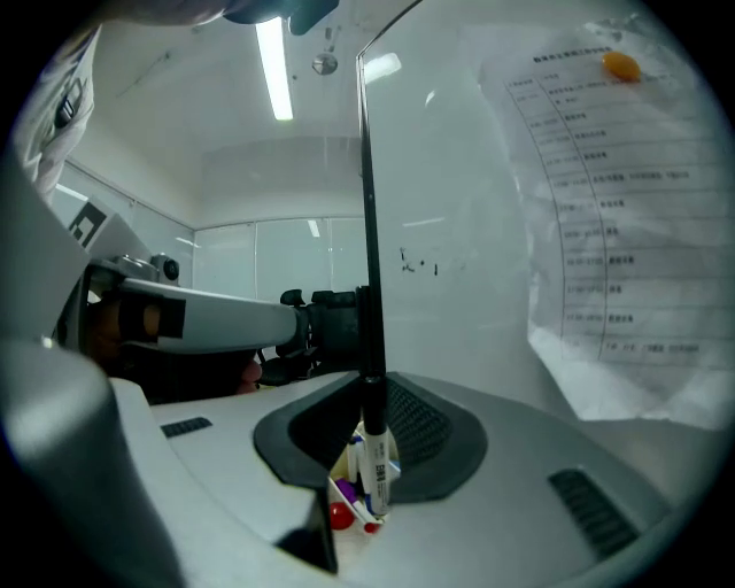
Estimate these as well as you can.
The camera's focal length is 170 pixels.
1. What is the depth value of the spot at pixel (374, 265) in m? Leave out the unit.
0.21
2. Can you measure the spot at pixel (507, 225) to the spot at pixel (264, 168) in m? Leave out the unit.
3.44
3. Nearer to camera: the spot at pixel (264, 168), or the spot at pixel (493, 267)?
spot at pixel (493, 267)
